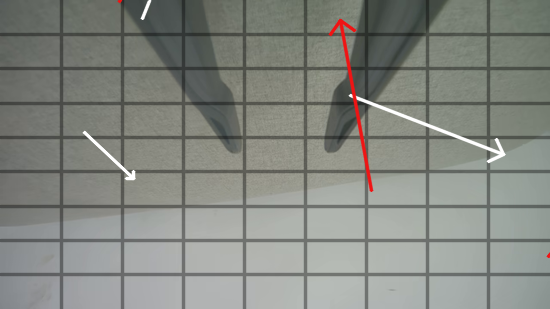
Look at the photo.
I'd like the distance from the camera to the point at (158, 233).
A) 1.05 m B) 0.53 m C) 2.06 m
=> B
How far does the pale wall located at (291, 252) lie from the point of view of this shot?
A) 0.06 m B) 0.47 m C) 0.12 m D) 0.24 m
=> B
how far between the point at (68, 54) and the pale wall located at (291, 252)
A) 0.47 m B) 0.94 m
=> A
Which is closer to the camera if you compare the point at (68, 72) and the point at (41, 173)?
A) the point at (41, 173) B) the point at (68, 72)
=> B
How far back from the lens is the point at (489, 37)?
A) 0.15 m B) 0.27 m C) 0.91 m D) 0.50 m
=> A
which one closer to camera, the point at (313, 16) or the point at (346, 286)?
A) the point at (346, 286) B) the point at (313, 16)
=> B
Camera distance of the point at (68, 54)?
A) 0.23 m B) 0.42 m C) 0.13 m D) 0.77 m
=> C
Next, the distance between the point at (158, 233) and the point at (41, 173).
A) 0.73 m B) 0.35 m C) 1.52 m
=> B
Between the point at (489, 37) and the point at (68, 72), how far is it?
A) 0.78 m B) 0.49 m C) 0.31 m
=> C
